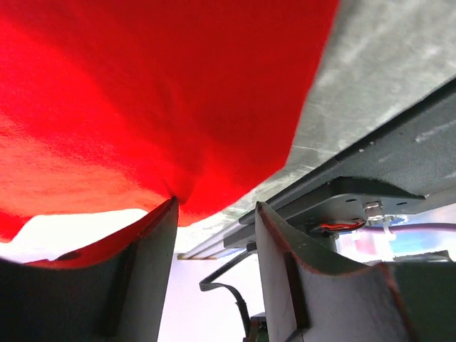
1. The red cloth at 138,103 — depth? [centimetres] A rough figure will do.
8 cm
2. Work out how far left or right the red cloth at 138,103 is from the claw. [centimetres] A rough figure will do.
2 cm left
